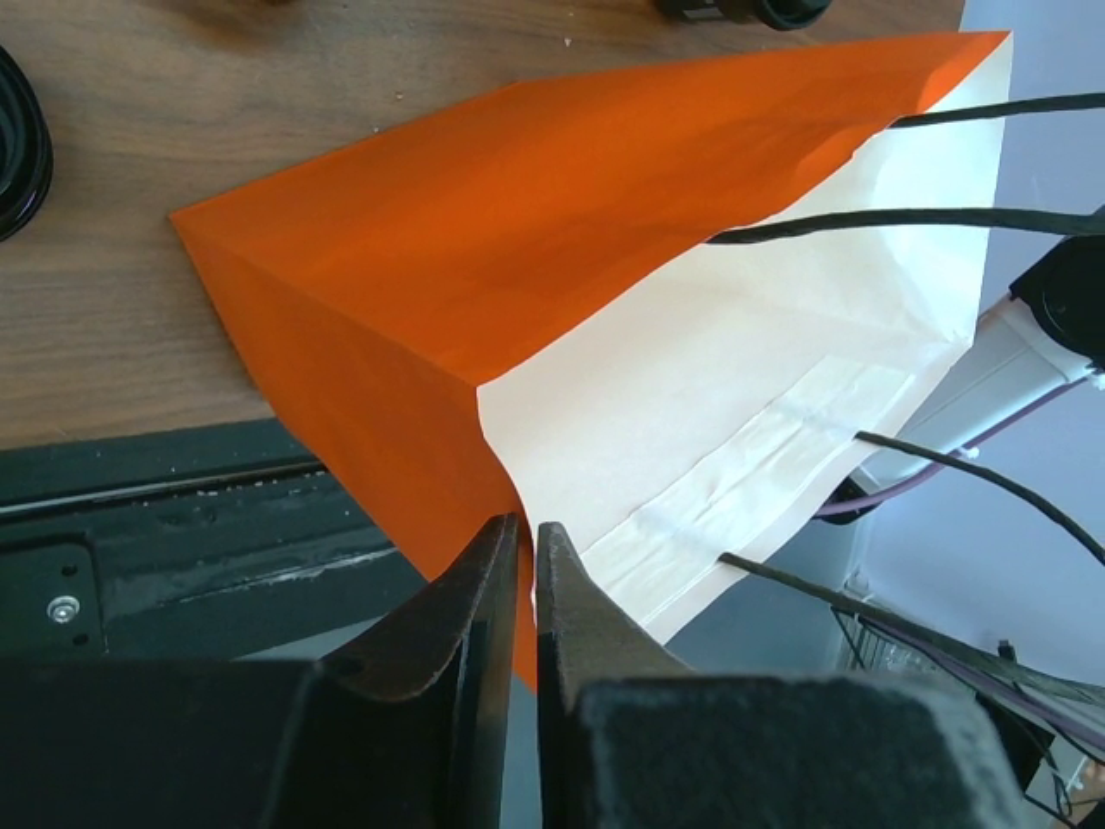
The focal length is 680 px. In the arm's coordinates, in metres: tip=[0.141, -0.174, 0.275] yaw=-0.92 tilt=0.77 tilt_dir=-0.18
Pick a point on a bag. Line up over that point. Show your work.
Bag: at (477, 301)
Going straight down, the gripper lands at: (243, 320)
Offset right in the picture ≈ 0.006 m
Offset up in the picture ≈ 0.046 m
Picture right, in the arm's axes = (cos(yaw), sin(yaw)) = (cos(-0.92), sin(-0.92)) = (0.606, -0.796)
Picture up, in the arm's axes = (-sin(yaw), cos(yaw)) = (0.796, 0.606)
Move = offset right × picture right + offset up × picture up = 0.006 × (0.606, -0.796) + 0.046 × (0.796, 0.606) = (0.040, 0.023) m
New position = tip + move = (0.141, -0.174) + (0.040, 0.023) = (0.181, -0.151) m
Length of the move = √(0.040² + 0.023²) = 0.046 m
Lined up before the move (within 0.02 m)? 0.046 ≥ 0.02, so no
